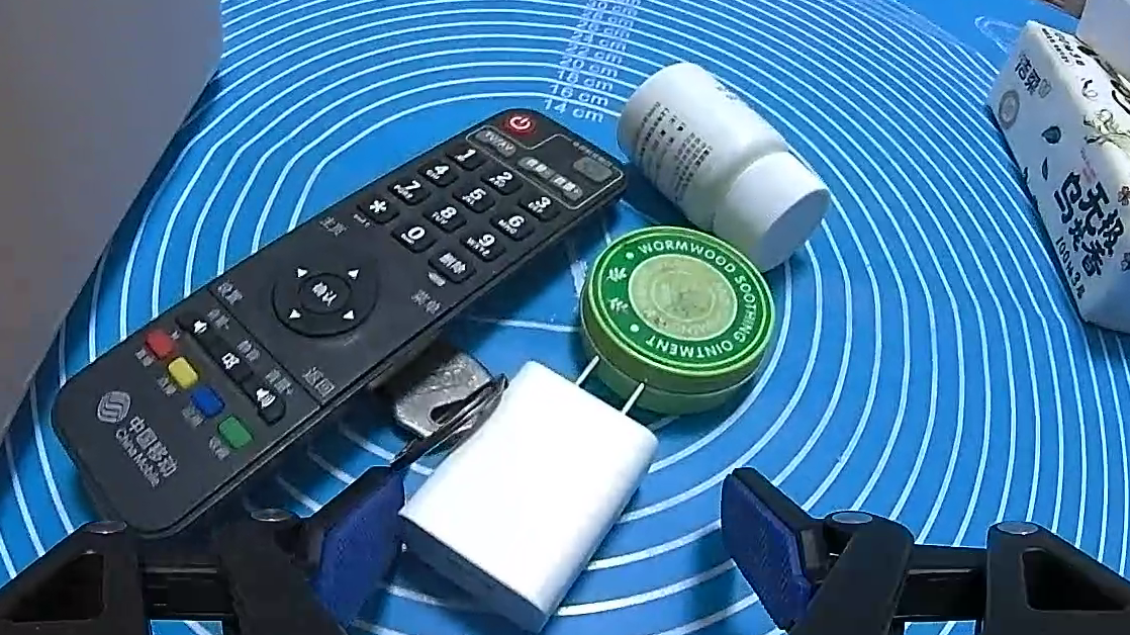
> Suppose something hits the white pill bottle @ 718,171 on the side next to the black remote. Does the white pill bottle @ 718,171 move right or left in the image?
right
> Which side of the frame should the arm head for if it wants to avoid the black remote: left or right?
right
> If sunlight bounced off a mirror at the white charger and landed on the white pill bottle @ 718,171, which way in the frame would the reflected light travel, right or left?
right
